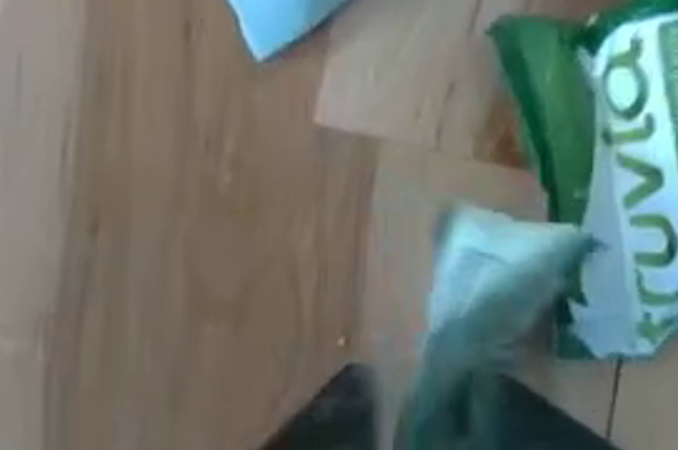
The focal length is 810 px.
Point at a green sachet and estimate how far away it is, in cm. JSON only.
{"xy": [616, 76], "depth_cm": 10.7}
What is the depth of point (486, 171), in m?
0.117
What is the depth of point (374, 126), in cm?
11.5
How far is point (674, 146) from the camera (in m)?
0.108
